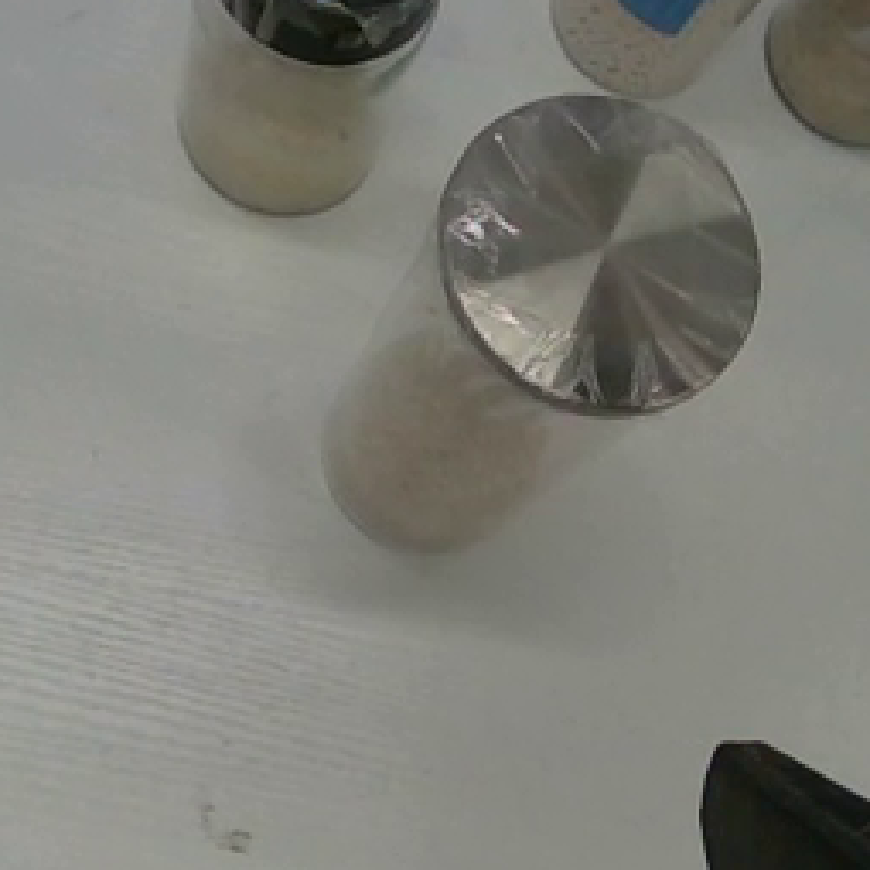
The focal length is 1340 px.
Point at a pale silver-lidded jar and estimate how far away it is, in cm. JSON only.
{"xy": [581, 298], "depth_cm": 25.9}
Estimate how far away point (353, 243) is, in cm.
41.5
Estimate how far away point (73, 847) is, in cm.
36.9
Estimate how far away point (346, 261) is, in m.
0.414
